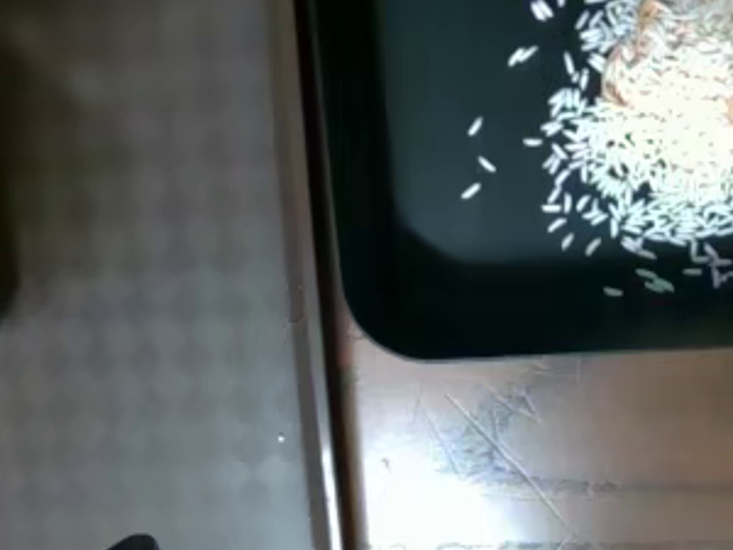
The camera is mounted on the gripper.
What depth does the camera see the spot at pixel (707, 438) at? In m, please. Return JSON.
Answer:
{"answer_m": 0.253}
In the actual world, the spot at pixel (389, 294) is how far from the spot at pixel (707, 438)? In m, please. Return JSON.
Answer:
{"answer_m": 0.117}
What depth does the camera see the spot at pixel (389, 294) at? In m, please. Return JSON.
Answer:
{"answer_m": 0.261}
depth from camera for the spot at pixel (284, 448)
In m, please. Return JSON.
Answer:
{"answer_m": 0.285}
